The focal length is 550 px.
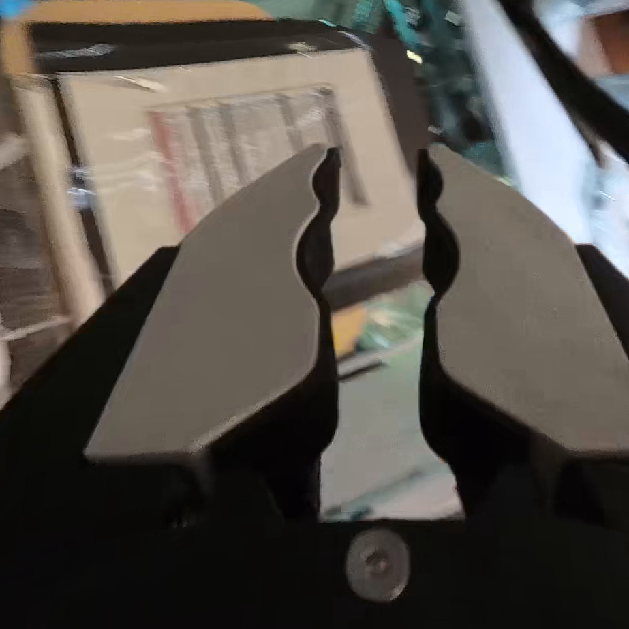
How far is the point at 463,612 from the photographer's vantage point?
5.3 centimetres

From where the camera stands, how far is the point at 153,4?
445 mm

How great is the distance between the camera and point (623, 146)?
9.7 centimetres

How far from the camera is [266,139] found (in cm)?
48.3

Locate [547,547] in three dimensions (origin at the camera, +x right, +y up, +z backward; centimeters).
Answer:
(2.2, -2.1, -5.6)

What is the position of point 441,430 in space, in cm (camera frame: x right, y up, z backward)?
(1.8, -1.4, -7.8)

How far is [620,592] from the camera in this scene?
52mm

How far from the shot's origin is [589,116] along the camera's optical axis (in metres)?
0.104

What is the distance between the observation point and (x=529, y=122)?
2769 mm

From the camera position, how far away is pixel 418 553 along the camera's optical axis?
0.057 meters

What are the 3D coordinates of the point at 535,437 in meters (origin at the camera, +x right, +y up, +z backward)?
(0.027, -0.014, -0.067)

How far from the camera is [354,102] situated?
51.3 centimetres
